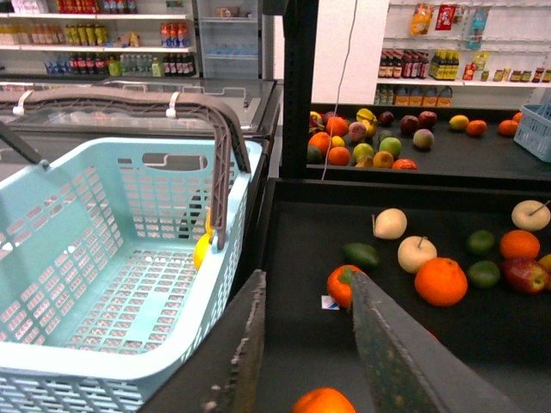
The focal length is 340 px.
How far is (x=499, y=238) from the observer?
89.2 cm

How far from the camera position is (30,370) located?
0.209 m

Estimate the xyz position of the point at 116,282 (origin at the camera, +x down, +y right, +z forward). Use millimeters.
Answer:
(112, -244, 528)

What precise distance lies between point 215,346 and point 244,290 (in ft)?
0.067

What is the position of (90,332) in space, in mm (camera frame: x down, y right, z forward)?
(162, -243, 450)

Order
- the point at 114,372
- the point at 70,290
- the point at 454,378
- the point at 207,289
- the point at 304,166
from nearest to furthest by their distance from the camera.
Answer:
1. the point at 454,378
2. the point at 114,372
3. the point at 207,289
4. the point at 70,290
5. the point at 304,166

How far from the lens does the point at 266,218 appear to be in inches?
32.63

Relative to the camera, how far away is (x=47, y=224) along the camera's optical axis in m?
0.438

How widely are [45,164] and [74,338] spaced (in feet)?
0.752

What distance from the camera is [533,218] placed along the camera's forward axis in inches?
35.25

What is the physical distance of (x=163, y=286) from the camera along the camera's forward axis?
52.1 centimetres

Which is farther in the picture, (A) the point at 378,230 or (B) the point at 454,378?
(A) the point at 378,230

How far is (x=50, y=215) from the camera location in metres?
0.441

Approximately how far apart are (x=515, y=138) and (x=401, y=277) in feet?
3.813

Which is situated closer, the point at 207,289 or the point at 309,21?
the point at 207,289

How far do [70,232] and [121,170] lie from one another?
0.416 feet

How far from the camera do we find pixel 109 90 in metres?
0.309

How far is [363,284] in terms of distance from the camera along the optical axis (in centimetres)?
9.1

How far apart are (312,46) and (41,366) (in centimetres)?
85.1

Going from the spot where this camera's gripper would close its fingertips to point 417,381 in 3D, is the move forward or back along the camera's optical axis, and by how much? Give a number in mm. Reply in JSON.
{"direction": "back", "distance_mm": 38}

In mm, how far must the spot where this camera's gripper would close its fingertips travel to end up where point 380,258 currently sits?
768

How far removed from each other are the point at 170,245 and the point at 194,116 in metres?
0.343

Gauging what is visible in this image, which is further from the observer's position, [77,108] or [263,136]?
[263,136]

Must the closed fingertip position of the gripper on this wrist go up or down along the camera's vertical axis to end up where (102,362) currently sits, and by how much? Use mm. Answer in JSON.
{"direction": "down", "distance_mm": 73}

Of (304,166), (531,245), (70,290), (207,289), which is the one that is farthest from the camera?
(304,166)

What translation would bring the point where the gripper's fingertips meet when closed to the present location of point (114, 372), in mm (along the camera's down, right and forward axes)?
(77, -105, 103)

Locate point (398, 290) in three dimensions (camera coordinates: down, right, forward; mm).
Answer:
(172, 265, 733)
